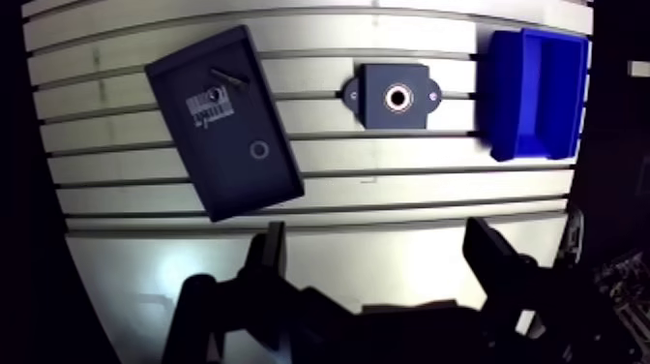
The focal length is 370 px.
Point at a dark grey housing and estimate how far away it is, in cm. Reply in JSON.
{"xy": [375, 110], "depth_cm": 40.9}
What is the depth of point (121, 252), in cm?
49.4
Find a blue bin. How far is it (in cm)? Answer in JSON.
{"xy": [502, 96], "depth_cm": 39.8}
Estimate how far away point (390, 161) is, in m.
0.461
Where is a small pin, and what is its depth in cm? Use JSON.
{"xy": [229, 78], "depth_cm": 39.7}
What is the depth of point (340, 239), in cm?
49.8
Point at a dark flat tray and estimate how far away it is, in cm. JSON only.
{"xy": [238, 189], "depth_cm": 46.6}
